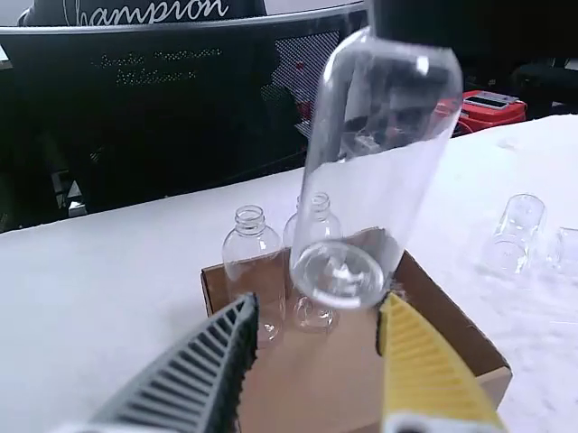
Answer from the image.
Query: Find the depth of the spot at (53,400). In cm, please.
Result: Looking through the camera, the spot at (53,400) is about 28.6 cm away.
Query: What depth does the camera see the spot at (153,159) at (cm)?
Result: The distance from the camera to the spot at (153,159) is 66.0 cm.
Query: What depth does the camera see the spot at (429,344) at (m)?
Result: From where the picture was taken, the spot at (429,344) is about 0.104 m away.
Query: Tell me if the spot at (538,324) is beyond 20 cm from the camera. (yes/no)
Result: yes
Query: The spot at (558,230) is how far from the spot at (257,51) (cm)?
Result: Measured in 3D, the distance from the spot at (257,51) to the spot at (558,230) is 42.5 cm.
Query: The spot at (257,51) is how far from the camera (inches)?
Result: Along the camera's viewing axis, the spot at (257,51) is 22.2 in out.
